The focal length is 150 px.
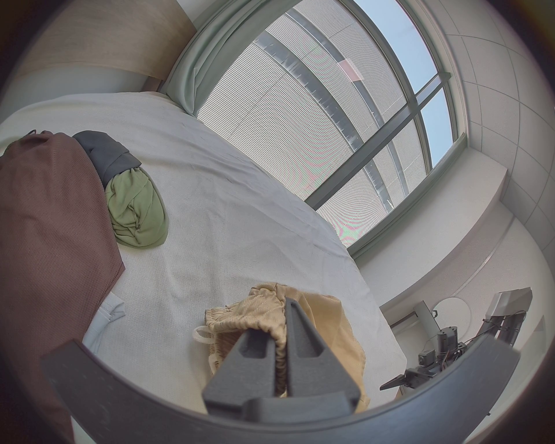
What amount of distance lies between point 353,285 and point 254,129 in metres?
1.243

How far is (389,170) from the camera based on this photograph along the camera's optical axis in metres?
1.368

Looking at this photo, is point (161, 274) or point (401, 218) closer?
point (161, 274)

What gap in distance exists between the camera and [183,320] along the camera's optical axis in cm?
15.1

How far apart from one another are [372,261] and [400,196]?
937 millimetres

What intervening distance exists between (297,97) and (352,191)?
103.1 centimetres

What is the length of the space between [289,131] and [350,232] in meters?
1.419

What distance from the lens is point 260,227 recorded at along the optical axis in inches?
18.12

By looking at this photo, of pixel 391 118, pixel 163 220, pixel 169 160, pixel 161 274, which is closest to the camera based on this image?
pixel 161 274

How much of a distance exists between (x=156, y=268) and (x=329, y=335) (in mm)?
308

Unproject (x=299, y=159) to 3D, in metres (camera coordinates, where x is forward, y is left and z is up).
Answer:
(1.254, -0.201, 0.558)

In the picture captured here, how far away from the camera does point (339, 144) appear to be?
1233 millimetres

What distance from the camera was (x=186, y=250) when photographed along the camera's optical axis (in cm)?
22.6

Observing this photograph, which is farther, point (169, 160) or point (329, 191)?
point (329, 191)

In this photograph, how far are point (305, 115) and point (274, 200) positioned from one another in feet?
2.650

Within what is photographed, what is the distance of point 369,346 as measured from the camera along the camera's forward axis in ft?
1.296

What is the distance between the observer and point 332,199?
4.827 ft

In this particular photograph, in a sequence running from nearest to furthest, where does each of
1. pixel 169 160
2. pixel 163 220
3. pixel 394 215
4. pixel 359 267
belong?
pixel 163 220 → pixel 169 160 → pixel 394 215 → pixel 359 267

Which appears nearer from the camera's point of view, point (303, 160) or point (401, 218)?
point (303, 160)

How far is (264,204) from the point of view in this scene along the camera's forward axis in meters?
0.616

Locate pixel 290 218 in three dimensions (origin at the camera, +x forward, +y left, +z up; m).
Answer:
(0.725, -0.063, 0.016)

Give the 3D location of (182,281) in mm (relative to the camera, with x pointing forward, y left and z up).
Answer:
(187, 137, -87)

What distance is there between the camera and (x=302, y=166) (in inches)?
51.41
